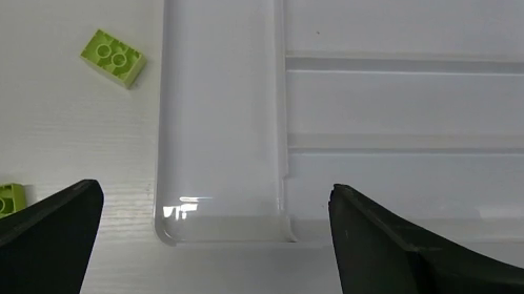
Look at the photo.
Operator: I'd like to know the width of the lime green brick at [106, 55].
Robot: 0.033 metres
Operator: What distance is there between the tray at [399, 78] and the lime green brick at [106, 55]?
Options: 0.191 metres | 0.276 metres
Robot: 0.276 metres
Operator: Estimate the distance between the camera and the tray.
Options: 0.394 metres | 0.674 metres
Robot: 0.394 metres
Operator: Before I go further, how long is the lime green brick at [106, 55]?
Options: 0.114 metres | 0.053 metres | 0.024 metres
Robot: 0.053 metres
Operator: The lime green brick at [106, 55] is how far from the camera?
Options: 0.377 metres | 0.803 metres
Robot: 0.377 metres
